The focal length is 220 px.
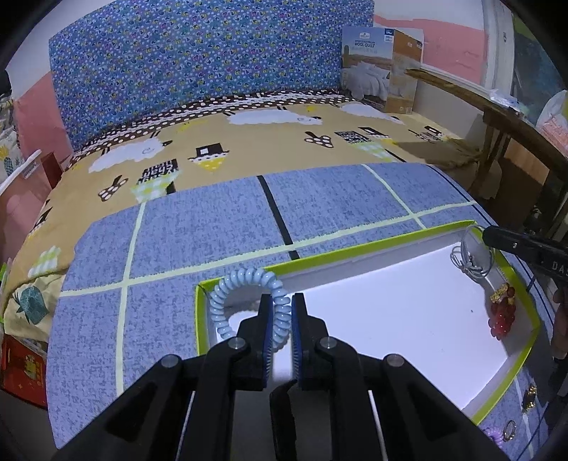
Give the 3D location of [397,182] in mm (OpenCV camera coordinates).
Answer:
(164, -86, 268)

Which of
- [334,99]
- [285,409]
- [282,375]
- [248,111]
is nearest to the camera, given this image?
[285,409]

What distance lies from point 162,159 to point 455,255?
0.635 m

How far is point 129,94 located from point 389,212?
1256 millimetres

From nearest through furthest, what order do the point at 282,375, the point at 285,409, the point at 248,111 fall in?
the point at 285,409, the point at 282,375, the point at 248,111

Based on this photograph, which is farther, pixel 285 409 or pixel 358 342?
pixel 358 342

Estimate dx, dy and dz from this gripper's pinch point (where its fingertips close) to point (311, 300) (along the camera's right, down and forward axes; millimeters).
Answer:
(22, 6, 22)

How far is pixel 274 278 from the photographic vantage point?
122mm

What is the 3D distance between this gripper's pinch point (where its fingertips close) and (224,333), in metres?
0.041

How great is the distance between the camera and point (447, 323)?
0.131m

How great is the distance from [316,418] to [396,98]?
1.337m

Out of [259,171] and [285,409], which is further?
[259,171]

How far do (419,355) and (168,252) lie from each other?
0.749ft

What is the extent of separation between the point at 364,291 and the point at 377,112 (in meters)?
1.094

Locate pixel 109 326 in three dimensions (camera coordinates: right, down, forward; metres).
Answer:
(-0.143, 0.069, 0.131)

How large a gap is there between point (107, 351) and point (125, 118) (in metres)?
1.221

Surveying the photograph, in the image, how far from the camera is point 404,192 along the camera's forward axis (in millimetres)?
253

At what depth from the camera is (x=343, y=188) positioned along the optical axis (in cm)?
25.0

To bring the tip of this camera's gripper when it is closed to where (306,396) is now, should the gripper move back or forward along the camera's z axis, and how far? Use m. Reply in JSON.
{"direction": "back", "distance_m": 0.024}

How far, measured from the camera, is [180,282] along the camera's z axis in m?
0.165

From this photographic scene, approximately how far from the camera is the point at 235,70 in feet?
2.856

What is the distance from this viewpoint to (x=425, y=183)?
0.899 ft

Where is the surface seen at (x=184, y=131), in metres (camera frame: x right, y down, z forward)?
(-0.343, -0.399, 0.646)

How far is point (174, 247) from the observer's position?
7.50 inches

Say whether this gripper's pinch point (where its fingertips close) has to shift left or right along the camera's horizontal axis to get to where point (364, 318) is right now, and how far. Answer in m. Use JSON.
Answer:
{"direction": "right", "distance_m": 0.060}

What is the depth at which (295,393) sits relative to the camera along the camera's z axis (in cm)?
10.8

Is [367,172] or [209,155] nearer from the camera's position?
[367,172]
